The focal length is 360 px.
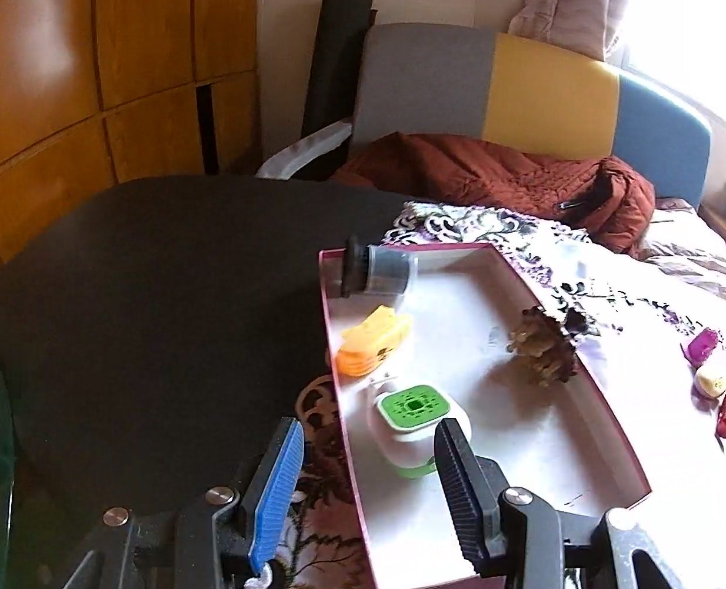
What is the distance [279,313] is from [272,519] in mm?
264

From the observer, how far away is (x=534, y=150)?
86.8 cm

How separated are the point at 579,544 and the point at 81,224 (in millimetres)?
737

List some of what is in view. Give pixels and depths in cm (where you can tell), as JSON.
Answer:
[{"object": "pine cone", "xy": [543, 344], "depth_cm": 23.5}, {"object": "orange clip", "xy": [374, 344], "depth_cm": 26.2}, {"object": "cloth", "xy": [640, 301], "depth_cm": 37.2}, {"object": "tray", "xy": [523, 431], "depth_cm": 22.9}, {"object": "table", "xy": [152, 295], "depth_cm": 34.4}, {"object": "cabinet", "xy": [52, 66]}]

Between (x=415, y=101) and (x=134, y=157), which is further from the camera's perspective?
(x=415, y=101)

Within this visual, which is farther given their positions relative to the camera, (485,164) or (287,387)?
(485,164)

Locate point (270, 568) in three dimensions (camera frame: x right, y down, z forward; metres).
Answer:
(-0.053, 0.151, 0.154)

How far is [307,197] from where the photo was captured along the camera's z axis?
52.9 centimetres

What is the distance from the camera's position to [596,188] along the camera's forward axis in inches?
26.38

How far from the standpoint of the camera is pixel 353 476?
0.175 metres

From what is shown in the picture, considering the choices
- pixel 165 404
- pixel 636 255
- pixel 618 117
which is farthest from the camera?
pixel 618 117

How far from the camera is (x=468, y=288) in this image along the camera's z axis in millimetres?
357

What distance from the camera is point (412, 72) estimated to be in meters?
0.898

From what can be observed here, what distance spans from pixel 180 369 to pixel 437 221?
0.341 metres

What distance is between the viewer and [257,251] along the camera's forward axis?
1.346 ft

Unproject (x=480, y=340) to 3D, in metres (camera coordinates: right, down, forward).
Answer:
(0.103, 0.039, 0.301)

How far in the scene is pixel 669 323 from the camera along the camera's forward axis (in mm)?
346

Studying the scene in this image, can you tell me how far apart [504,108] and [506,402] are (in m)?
0.899
